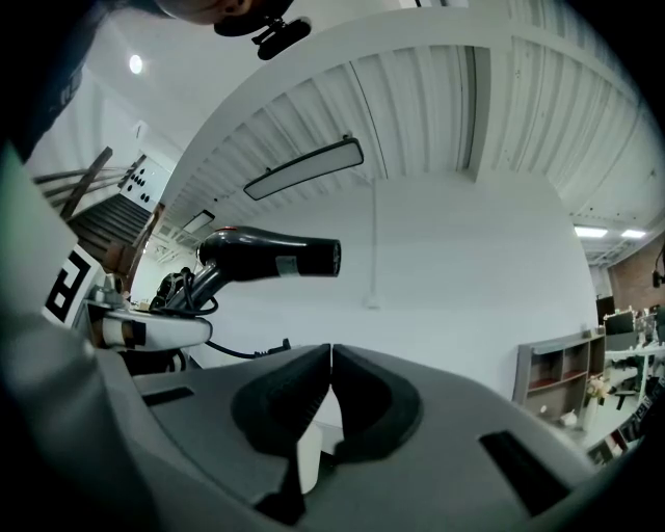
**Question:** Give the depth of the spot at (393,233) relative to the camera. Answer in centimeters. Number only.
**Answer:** 122.1

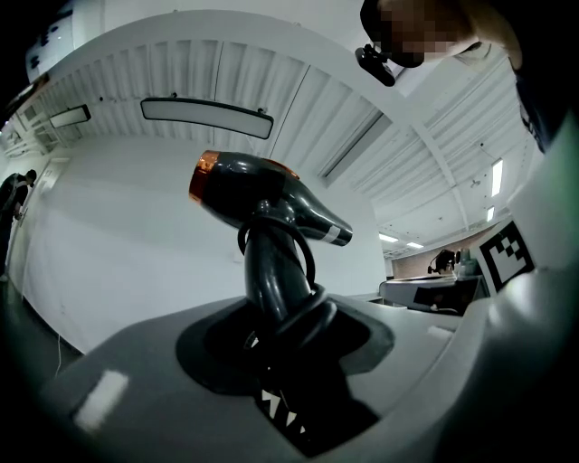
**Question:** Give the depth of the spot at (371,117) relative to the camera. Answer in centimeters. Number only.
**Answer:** 106.5

